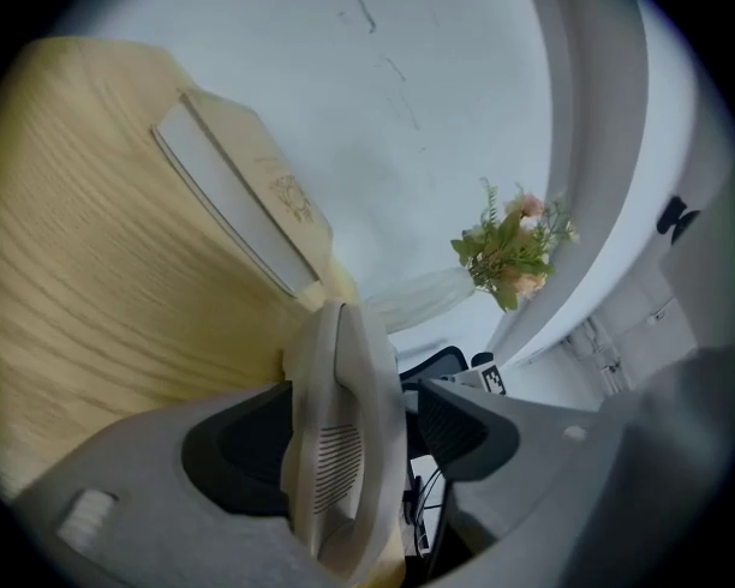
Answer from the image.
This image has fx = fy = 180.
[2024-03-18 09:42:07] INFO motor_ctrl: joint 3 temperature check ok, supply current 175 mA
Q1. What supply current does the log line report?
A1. The log line reports a supply current of 175 mA.

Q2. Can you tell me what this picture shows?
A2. A gripper is closing around a pale telephone on a wooden surface, with a book or box and a vase of flowers nearby.

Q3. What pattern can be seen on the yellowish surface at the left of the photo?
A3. It has a wavy wood-grain pattern.

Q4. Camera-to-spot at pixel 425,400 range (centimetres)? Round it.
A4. 8 cm

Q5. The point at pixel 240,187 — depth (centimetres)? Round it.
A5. 11 cm

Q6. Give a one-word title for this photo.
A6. Grasping

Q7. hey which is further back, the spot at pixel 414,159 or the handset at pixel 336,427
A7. The spot at pixel 414,159

